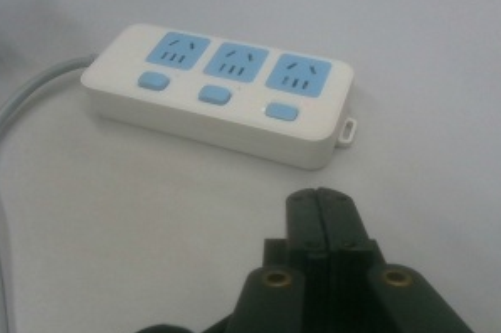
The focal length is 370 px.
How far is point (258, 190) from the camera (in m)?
0.216
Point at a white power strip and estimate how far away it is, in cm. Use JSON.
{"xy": [246, 96], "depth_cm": 21.7}
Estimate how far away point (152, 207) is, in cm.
21.1
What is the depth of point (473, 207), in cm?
20.7
